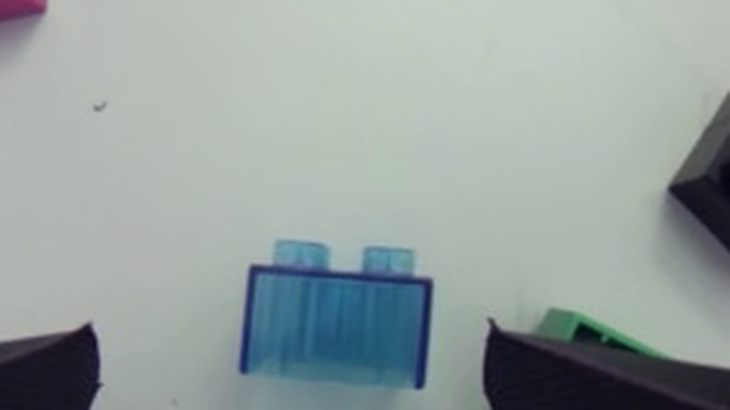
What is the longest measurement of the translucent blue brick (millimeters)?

Roughly 31 millimetres.

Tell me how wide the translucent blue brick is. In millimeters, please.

Roughly 19 millimetres.

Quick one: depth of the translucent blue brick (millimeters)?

Roughly 108 millimetres.

